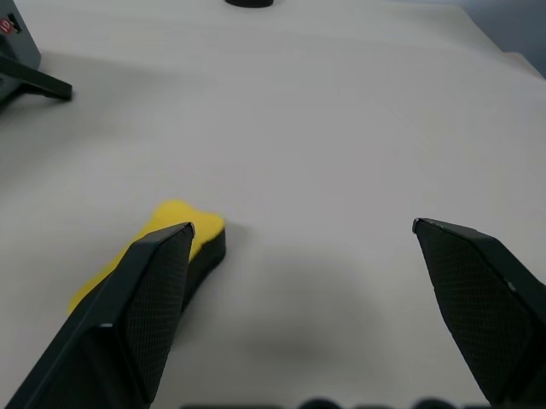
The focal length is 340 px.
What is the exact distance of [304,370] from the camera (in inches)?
4.71

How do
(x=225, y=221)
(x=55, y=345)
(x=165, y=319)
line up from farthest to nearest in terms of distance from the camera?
1. (x=225, y=221)
2. (x=165, y=319)
3. (x=55, y=345)

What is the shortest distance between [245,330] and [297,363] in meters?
0.024

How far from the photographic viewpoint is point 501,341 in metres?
0.066

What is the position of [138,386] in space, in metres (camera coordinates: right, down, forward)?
(-0.025, 0.036, 0.065)

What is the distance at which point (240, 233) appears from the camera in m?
0.172

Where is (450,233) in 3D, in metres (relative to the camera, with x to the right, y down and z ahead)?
(0.045, 0.007, 0.083)

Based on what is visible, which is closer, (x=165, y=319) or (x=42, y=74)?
(x=165, y=319)

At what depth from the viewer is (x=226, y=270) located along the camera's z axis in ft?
0.511

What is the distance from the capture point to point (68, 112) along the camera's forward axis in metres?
0.242

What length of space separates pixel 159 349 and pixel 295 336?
69mm

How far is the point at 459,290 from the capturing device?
79mm

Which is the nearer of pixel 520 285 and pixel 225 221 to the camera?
pixel 520 285

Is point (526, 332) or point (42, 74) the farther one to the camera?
point (42, 74)

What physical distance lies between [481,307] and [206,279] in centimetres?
11.0

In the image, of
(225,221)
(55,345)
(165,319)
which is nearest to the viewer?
(55,345)

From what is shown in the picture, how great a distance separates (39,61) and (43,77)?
5.5 centimetres

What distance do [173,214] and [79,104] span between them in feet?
0.513

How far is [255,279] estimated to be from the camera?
152mm

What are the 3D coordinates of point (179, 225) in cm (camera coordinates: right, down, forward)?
(-2.6, 0.6, 9.7)

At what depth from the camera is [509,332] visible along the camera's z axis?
2.50 inches

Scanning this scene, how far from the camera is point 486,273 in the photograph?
2.74 inches
